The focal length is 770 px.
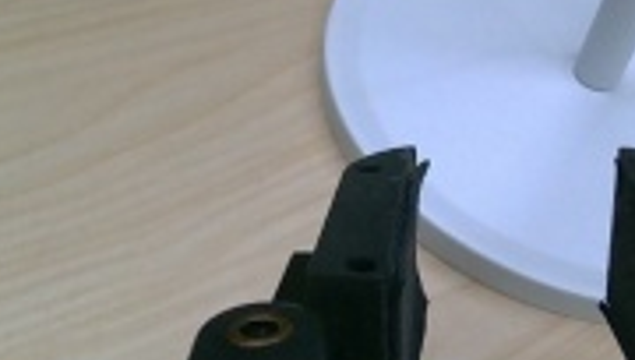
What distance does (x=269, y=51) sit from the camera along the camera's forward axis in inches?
11.68

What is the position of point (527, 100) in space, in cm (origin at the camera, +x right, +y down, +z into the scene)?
(7.7, -2.9, 27.5)

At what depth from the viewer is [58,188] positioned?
0.252m

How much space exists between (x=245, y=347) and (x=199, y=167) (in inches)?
7.43

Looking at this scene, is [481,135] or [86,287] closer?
[86,287]

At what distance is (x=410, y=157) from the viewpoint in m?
0.118

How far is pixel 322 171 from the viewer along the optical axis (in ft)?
0.858

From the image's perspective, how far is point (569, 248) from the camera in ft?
0.767

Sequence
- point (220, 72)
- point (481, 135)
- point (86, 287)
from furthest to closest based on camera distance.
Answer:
point (220, 72) → point (481, 135) → point (86, 287)

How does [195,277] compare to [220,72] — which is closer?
[195,277]

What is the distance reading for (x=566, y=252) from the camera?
0.233 meters

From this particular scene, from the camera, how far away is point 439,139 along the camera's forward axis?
0.851 feet

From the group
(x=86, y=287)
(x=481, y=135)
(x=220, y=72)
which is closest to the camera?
(x=86, y=287)

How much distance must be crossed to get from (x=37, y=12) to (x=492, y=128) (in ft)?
0.552

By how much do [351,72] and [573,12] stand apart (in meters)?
0.105

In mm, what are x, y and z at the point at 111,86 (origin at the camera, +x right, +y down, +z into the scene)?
(-68, -31, 280)

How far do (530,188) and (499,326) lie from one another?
0.050 m

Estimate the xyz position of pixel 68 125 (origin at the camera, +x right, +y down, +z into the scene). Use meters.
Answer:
(-0.078, -0.017, 0.268)

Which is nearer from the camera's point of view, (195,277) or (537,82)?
(195,277)

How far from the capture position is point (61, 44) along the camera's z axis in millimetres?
291

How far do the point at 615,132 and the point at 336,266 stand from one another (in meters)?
0.216

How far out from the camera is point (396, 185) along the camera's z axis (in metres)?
0.103
